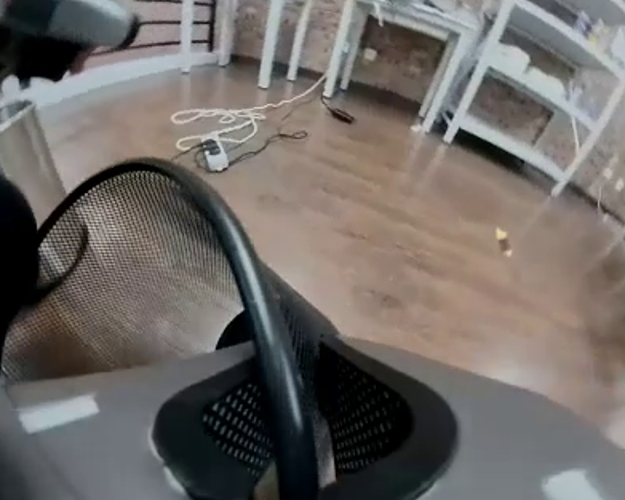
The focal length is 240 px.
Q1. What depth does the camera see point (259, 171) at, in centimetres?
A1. 69.5 centimetres.

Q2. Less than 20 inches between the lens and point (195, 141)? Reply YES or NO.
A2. NO.

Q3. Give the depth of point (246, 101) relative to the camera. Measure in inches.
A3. 44.0 inches.

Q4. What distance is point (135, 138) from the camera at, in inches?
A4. 27.9 inches.

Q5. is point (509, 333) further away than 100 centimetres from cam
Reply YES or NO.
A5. NO.

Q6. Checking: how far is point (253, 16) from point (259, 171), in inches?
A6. 84.5 inches.

